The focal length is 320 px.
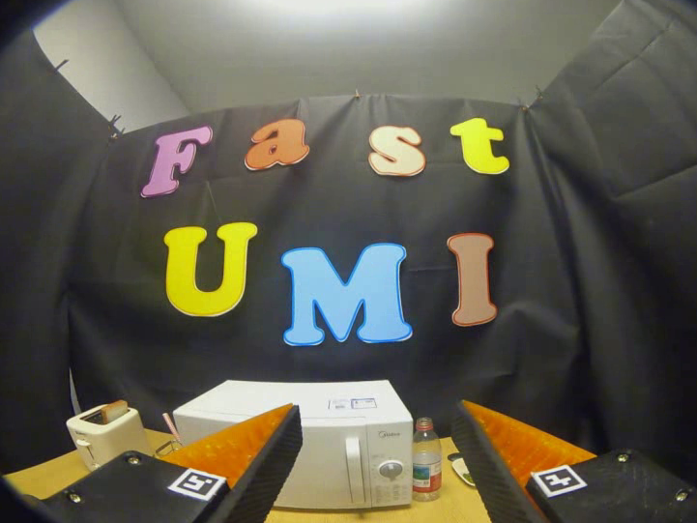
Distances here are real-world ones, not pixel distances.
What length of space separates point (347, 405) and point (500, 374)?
503mm

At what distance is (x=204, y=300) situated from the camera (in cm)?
84.9

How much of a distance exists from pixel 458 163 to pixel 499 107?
1.305ft

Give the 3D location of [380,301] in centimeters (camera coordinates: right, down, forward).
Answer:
(8.4, 12.1, 83.3)

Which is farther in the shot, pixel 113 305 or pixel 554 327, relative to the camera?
pixel 113 305

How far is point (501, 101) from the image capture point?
1052 millimetres

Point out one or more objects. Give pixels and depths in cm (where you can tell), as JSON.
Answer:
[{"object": "white microwave", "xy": [323, 450], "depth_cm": 39.8}, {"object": "white toaster", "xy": [105, 434]}, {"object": "small plastic bottle", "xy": [425, 471], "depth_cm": 40.8}]

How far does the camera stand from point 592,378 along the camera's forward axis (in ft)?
1.95

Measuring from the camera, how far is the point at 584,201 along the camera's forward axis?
710mm

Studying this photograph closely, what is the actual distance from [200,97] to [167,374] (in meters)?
2.46

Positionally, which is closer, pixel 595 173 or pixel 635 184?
pixel 635 184

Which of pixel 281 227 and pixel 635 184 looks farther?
pixel 281 227

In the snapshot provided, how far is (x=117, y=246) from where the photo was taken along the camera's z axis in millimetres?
882

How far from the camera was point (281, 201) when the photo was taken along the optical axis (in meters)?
0.93

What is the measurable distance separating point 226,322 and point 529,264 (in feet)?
2.90

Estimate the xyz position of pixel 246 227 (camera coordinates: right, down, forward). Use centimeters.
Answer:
(-30.6, -11.8, 90.9)

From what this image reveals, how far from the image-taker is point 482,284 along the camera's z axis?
2.713 ft

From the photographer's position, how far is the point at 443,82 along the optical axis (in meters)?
1.86
